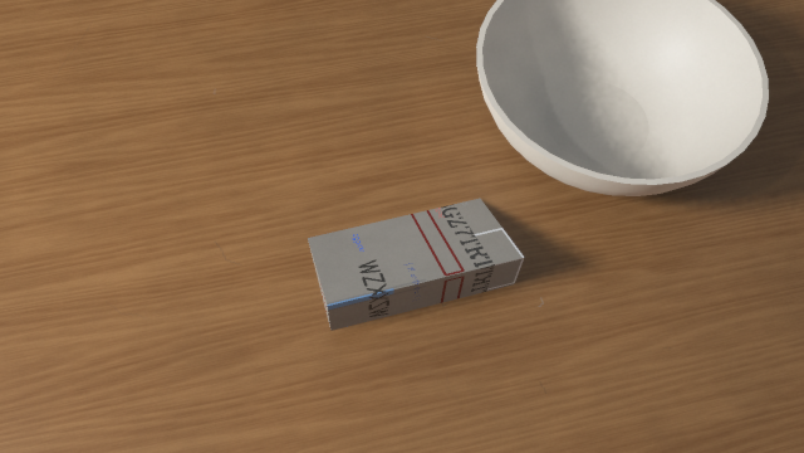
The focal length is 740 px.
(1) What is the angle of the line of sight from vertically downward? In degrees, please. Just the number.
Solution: 30
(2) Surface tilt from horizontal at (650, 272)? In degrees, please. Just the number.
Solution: 0
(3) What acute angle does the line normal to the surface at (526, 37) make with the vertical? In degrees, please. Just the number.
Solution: 55
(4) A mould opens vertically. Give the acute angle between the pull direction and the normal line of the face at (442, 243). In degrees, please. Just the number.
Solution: 29
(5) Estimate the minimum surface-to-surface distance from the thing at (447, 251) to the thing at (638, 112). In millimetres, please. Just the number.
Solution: 31
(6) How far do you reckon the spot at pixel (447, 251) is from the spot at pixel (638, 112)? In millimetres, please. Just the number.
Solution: 146
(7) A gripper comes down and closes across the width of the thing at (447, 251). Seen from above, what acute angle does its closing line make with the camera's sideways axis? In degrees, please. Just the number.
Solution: 71
